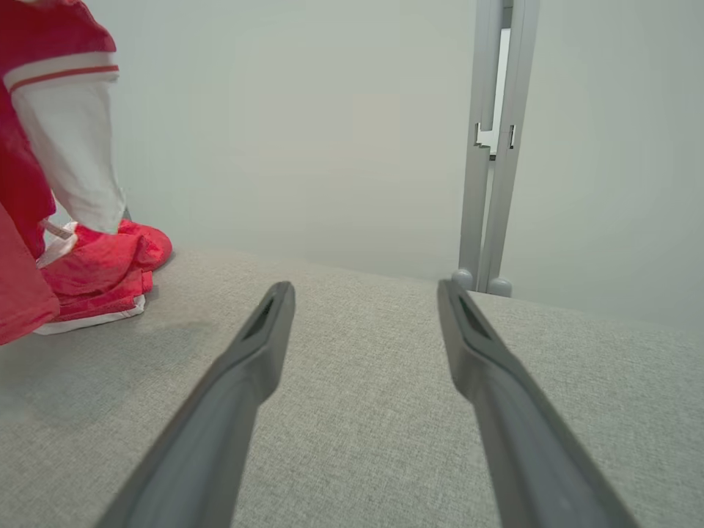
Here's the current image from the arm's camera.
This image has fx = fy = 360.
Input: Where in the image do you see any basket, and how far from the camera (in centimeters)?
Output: Not in this picture
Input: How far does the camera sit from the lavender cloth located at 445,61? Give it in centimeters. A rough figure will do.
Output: No lavender cloth in this image
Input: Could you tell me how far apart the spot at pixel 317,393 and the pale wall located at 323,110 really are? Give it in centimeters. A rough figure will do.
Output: 57
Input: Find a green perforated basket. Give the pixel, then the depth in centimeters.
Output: Not in frame
